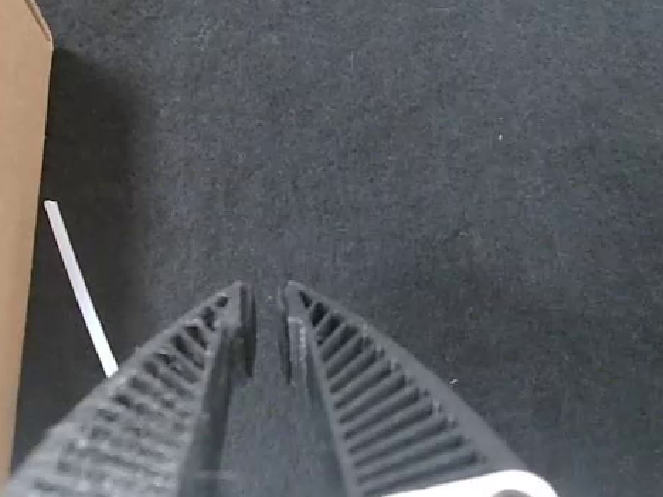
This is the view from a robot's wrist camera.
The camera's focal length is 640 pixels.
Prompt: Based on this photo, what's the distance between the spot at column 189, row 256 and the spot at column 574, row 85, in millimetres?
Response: roughly 139 mm

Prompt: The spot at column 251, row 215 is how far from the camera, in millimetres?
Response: roughly 196 mm

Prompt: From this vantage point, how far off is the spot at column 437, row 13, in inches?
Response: roughly 8.8 in

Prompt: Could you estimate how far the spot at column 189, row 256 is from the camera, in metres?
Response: roughly 0.191 m

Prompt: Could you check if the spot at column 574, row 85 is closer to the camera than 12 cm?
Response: no

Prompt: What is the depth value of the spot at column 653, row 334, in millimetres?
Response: roughly 189 mm

